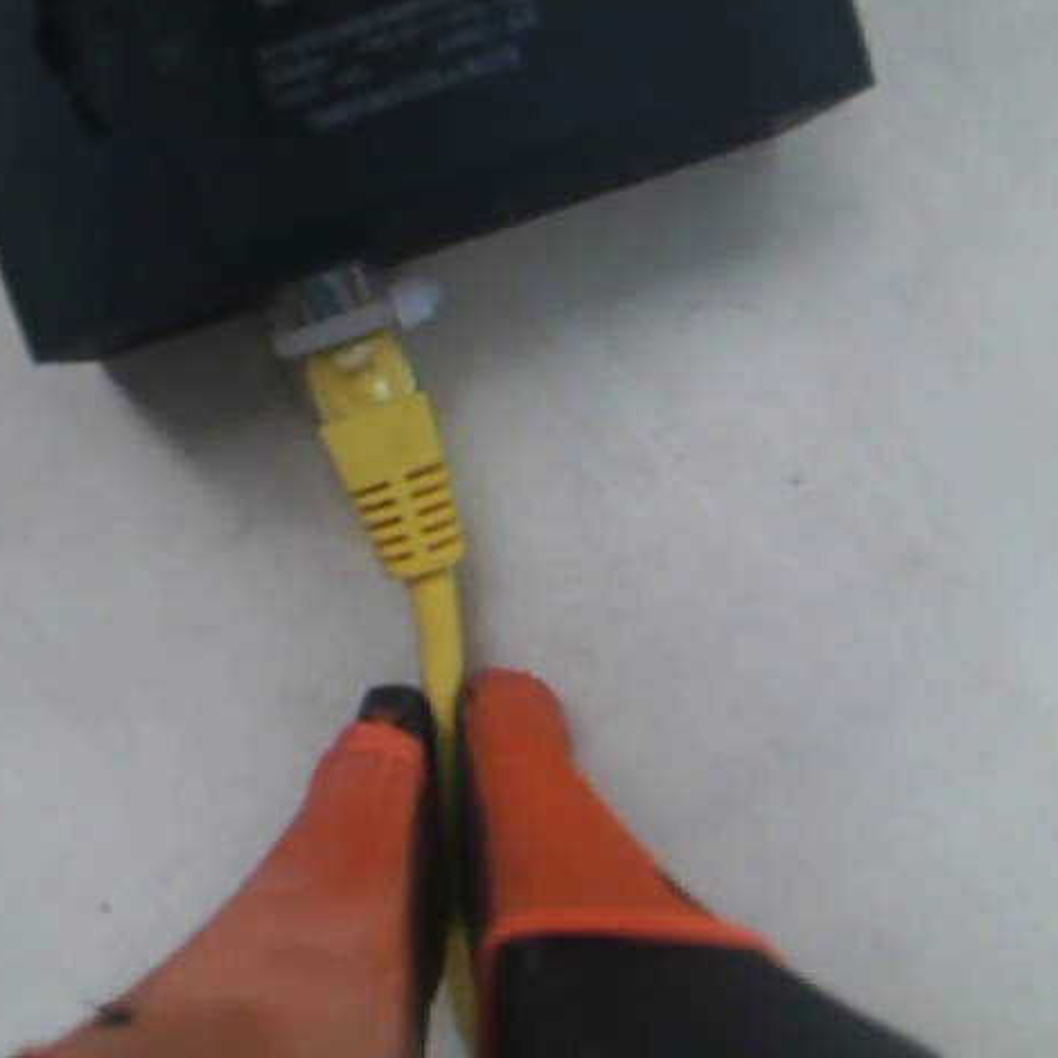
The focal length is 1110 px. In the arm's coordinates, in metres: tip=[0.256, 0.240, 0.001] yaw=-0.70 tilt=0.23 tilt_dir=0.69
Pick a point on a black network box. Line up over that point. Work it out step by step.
Black network box: pixel (183, 143)
Going straight down, the gripper lands at: (441, 740)
Error right in the image ≈ -0.025 m
Error up in the image ≈ 0.064 m
Image right, in the arm's axes = (cos(yaw), sin(yaw)) = (cos(-0.70), sin(-0.70)) = (0.765, -0.644)
Image up, in the arm's axes = (-sin(yaw), cos(yaw)) = (0.644, 0.765)
Move = error right · image right + error up · image up = -0.025 · (0.765, -0.644) + 0.064 · (0.644, 0.765) = (0.022, 0.065) m
Target = tip + move = (0.256, 0.240) + (0.022, 0.065) = (0.278, 0.305) m
Length of the move = √(0.022² + 0.065²) = 0.069 m
Lined up before the move (within 0.02 m)? 0.069 ≥ 0.02, so no
